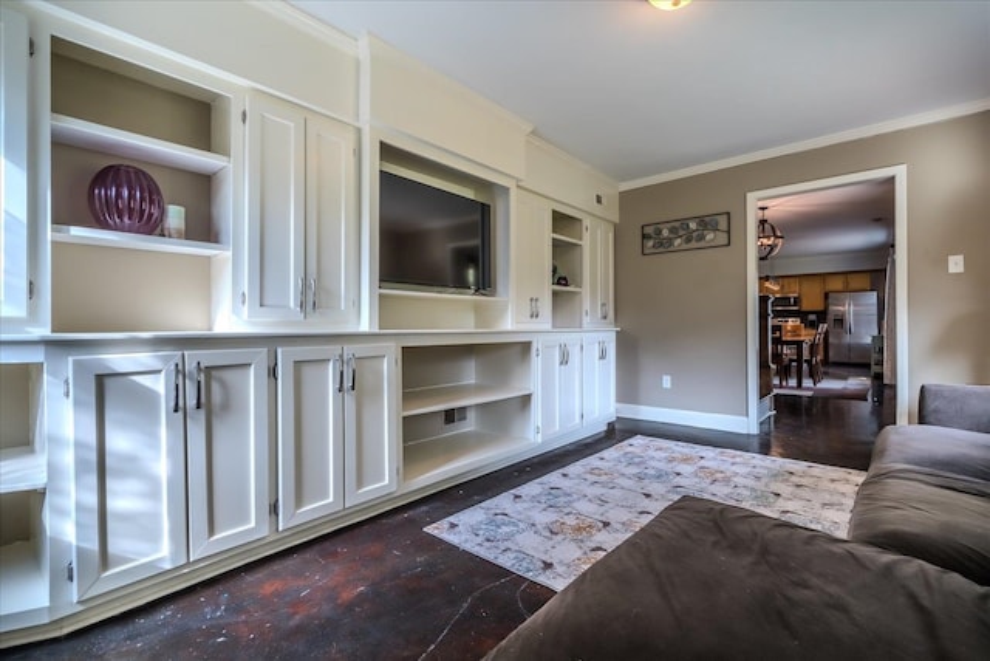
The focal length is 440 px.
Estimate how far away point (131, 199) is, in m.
1.710
